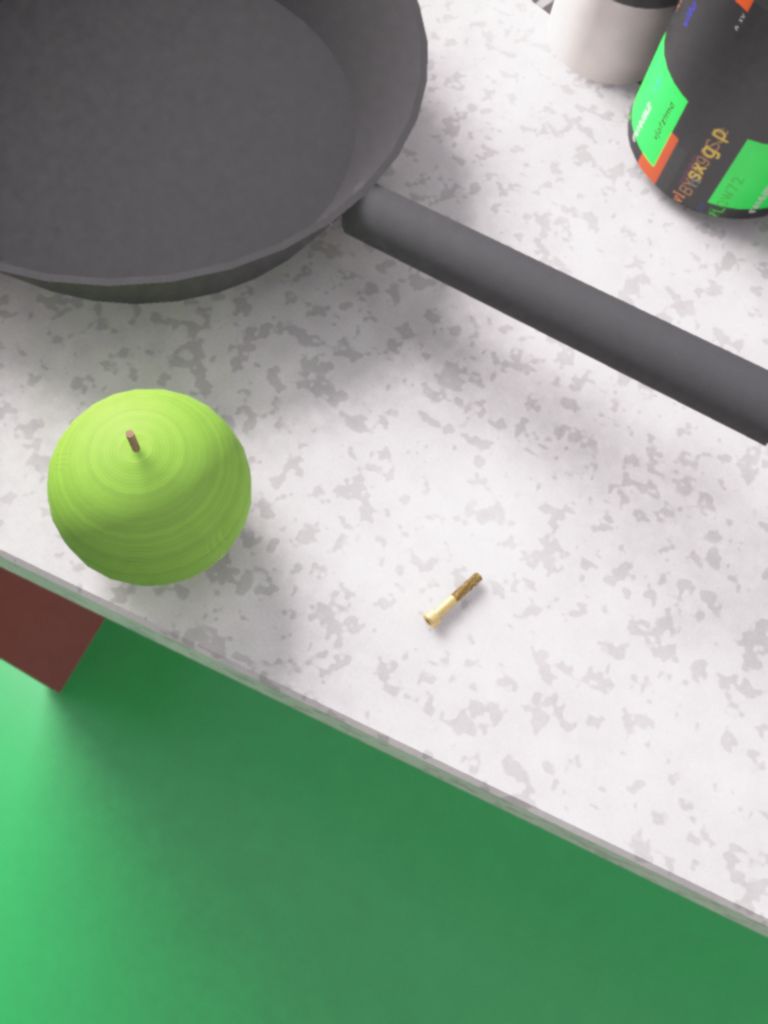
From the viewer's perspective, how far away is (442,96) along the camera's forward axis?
1.294 feet

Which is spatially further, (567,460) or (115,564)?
(567,460)

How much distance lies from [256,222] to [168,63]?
9.6 centimetres

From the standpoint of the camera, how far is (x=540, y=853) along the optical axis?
1090 mm

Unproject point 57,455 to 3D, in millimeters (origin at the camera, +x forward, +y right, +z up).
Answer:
(259, -101, 17)

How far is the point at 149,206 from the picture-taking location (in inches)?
13.84

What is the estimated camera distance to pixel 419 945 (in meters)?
1.038

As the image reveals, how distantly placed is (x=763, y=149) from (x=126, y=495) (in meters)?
0.283

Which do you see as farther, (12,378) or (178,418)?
(12,378)

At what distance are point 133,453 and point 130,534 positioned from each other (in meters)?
0.024

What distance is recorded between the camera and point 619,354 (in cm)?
28.1

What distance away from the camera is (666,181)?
14.65 inches

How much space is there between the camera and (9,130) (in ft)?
1.178

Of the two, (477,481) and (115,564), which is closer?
(115,564)

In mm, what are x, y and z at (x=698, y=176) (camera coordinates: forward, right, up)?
(360, 134, 143)

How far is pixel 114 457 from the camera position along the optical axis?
0.821 feet

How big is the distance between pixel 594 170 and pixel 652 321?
0.144 m

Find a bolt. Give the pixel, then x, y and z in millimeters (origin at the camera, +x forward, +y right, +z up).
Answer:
(451, 600), at (301, 24, -32)
